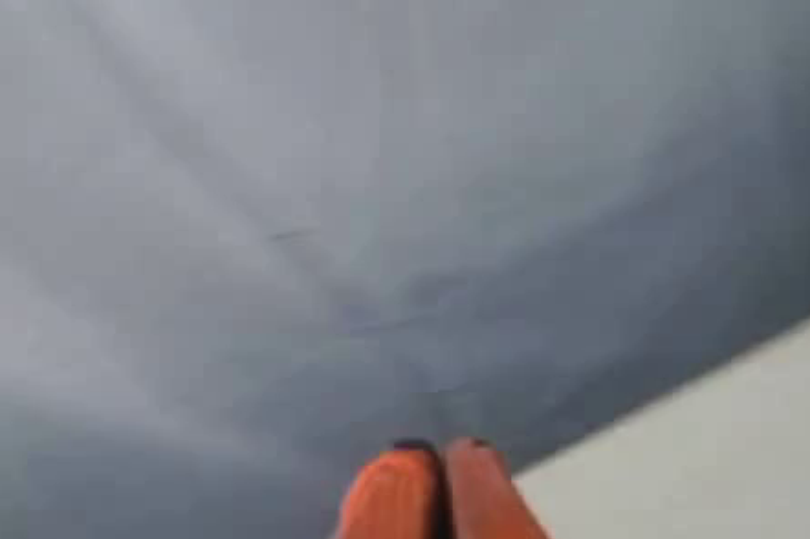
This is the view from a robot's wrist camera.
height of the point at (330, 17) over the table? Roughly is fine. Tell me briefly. It's 20 cm up.
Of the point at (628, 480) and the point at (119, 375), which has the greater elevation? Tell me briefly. The point at (119, 375) is higher.
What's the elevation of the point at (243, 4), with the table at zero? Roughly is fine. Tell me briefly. Its height is 22 cm.
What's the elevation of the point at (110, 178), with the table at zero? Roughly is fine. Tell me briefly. It's 16 cm up.
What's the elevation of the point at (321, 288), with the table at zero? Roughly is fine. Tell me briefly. It's 5 cm up.
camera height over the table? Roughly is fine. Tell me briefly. The camera is at 37 cm.
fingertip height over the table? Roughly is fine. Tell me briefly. I'd estimate 27 cm.
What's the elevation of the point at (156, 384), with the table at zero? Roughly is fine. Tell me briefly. It's 4 cm up.
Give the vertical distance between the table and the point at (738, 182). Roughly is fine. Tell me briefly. Its height is 0 cm.
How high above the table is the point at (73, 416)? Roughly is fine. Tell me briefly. Its height is 4 cm.
